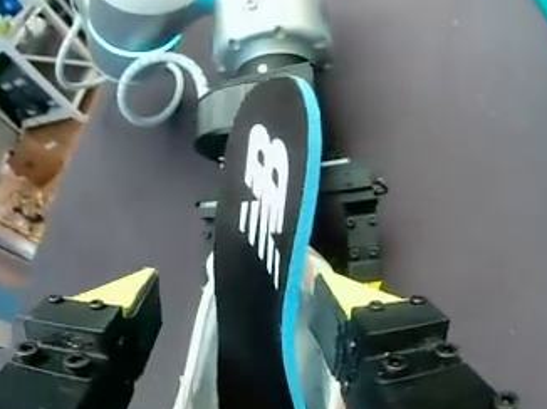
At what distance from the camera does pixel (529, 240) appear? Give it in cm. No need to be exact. 22 centimetres
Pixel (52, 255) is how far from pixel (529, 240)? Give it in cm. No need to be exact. 49 centimetres
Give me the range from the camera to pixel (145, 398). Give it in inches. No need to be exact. 10 inches
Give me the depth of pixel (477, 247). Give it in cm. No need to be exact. 23 centimetres
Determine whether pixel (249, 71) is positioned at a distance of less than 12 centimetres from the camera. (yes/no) no
